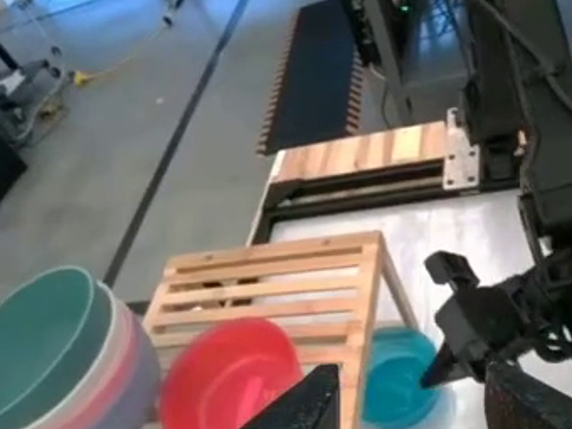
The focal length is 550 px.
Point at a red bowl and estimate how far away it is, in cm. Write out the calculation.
Position in the image: (236, 367)
Endpoints: (163, 427), (281, 332)
Span in the image = √((281 - 163)² + (427 - 332)²) = 151 px
True span ≈ 11.5 cm
Depth = focal length × true span / span in the image = 550 × 11.5 / 151 = 41.9 cm
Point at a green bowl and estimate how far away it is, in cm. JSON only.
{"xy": [31, 347], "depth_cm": 45.6}
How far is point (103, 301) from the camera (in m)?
0.42
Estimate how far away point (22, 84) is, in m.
3.67
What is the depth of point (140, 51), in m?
3.77
